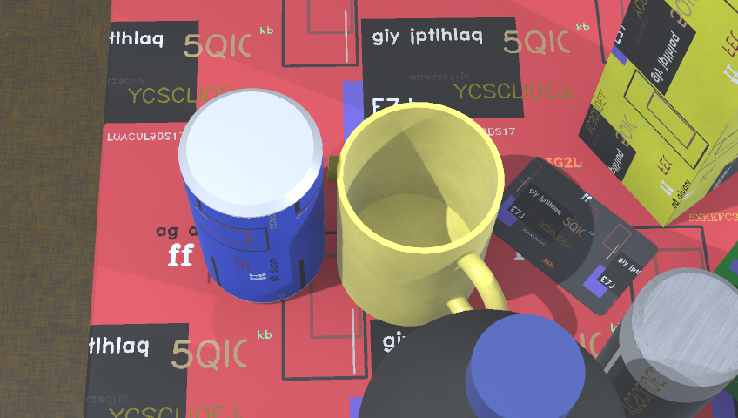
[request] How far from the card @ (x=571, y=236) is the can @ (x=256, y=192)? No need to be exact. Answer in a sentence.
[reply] The distance is about 21 cm.
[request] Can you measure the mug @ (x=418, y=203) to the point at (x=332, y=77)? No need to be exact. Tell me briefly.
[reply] Around 10 cm, point to point.
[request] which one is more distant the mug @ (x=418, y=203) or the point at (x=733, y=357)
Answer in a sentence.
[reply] The mug @ (x=418, y=203) is farther.
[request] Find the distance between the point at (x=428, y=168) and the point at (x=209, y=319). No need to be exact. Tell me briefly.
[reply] Straight line: 14 cm.
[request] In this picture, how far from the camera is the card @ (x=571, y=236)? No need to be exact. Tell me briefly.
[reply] Depth: 67 cm.
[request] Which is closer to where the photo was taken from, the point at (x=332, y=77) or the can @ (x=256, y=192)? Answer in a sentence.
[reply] The can @ (x=256, y=192) is closer to the camera.
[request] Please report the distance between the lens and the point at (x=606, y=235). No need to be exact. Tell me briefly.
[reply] Close to 67 cm.
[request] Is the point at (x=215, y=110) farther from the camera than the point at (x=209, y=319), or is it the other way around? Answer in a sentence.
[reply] The point at (x=209, y=319) is deeper.
